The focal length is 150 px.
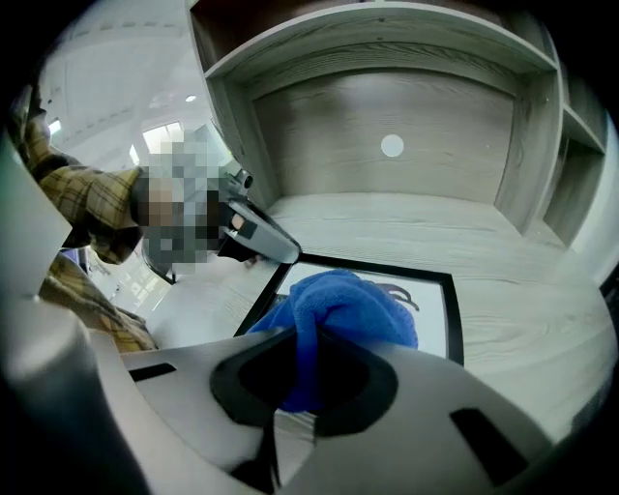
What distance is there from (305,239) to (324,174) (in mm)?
213

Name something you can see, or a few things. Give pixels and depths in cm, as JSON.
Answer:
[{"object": "cloth", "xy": [338, 305], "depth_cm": 10.1}]

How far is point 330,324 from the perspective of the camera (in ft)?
0.326

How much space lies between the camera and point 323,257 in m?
0.189

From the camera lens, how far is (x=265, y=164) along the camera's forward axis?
0.348 meters

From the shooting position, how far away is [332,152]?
307 millimetres

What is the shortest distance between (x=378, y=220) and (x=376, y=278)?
13.3 centimetres

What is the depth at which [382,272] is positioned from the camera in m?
0.156

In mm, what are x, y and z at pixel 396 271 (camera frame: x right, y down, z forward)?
(100, 25, 154)

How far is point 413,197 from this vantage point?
0.286m

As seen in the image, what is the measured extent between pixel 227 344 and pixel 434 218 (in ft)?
1.099

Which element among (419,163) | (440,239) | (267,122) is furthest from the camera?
(267,122)

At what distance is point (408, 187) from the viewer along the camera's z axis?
0.971ft

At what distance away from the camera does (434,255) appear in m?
0.161

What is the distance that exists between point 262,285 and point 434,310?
196mm

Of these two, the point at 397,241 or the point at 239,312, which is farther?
the point at 397,241

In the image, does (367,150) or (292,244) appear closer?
(292,244)

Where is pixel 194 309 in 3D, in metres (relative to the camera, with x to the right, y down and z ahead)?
(-0.167, 0.087, 0.171)
